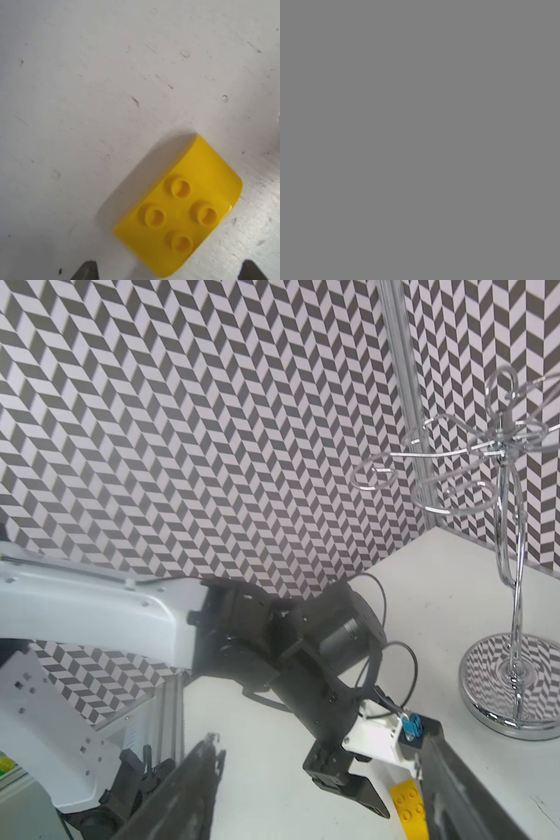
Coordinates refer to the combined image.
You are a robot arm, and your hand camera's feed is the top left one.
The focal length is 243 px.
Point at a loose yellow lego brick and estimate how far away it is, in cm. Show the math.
Location: (179, 208)
Edges: (137, 256), (224, 161)
Size in the image = √((224 - 137)² + (256 - 161)²) = 129 px
Physical size ≈ 5.6 cm
Distance from the camera = focal length · physical size / size in the image = 243 · 5.6 / 129 = 10.5 cm
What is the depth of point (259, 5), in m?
0.126
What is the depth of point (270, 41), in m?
0.127
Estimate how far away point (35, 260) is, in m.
0.124
